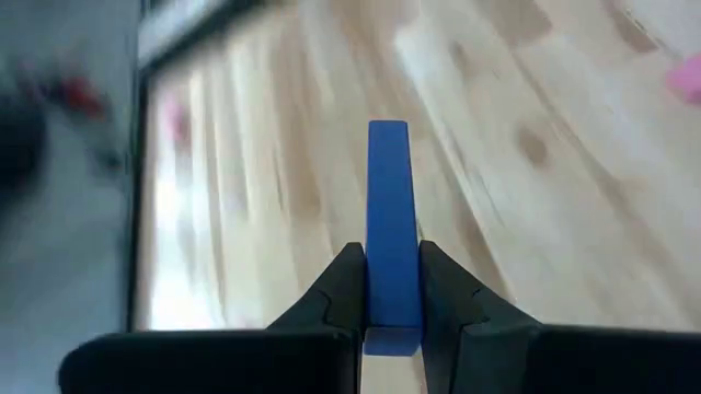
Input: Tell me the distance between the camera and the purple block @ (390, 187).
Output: 112 millimetres
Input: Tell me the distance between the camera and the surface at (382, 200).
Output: 108 millimetres
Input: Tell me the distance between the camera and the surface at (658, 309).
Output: 218 millimetres
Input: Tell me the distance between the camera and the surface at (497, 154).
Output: 298 millimetres
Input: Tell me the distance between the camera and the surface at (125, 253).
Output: 471 millimetres
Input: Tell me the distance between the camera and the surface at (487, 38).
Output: 342 millimetres
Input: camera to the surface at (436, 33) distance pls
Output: 373 millimetres
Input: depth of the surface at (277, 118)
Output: 443 millimetres
